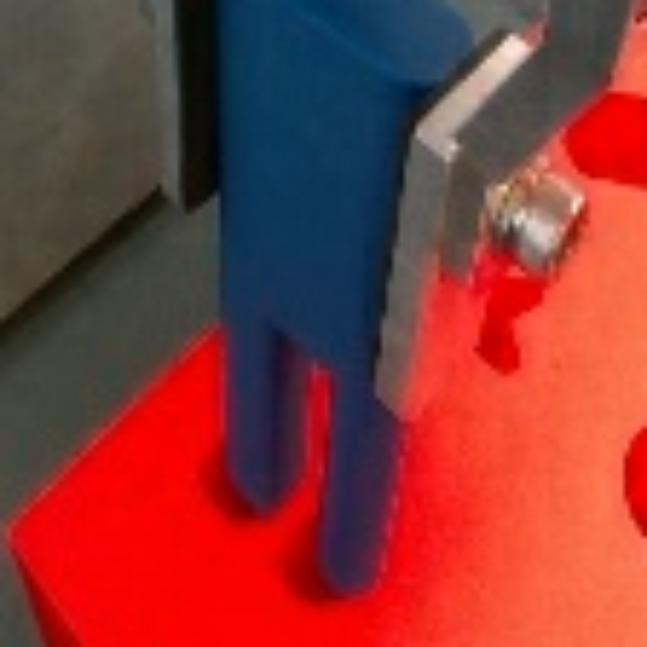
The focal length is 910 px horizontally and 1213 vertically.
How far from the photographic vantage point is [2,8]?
0.967ft

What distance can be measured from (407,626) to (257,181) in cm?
8.2

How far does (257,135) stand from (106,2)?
0.195 meters

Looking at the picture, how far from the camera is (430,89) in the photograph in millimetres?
116

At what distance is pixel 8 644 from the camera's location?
235mm

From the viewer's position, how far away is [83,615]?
0.188 m

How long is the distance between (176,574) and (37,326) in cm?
12.6

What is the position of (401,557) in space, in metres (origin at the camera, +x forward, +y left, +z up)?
(0.196, -0.017, -0.038)

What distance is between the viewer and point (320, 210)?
137 millimetres

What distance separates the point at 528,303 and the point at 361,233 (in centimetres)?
11.8

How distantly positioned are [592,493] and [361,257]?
97 mm

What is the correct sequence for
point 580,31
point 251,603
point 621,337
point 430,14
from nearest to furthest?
point 580,31 → point 430,14 → point 251,603 → point 621,337

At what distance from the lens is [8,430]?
273 mm

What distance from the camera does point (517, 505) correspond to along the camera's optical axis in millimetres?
204

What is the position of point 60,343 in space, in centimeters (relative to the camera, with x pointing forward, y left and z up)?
(29.1, 8.6, -0.5)

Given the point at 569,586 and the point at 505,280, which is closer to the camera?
the point at 569,586

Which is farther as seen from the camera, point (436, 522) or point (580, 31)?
point (436, 522)

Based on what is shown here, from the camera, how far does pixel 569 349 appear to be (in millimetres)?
229

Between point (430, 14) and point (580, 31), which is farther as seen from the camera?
point (430, 14)

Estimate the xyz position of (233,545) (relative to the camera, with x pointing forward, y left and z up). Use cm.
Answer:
(19.8, 2.0, -3.7)

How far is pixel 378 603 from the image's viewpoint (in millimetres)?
191

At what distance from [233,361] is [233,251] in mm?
20

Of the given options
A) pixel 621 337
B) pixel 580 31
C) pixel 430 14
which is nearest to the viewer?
pixel 580 31
